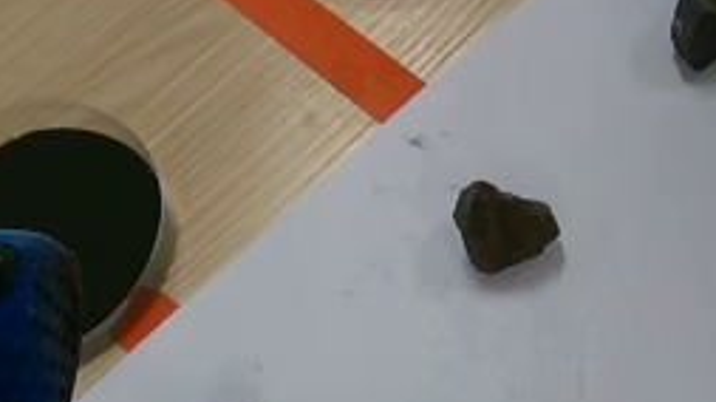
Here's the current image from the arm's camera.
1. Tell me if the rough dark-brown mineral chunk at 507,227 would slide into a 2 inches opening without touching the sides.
yes
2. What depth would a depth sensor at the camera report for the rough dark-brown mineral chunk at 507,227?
11.8 inches
